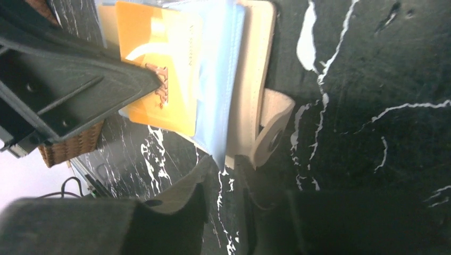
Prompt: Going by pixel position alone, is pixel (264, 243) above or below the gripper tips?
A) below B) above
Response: A)

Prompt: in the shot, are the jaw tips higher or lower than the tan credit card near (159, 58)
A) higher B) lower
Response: B)

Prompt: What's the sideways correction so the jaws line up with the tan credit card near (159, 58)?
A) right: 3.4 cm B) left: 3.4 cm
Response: B)

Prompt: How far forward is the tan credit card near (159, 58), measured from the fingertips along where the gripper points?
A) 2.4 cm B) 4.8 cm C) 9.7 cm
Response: B)

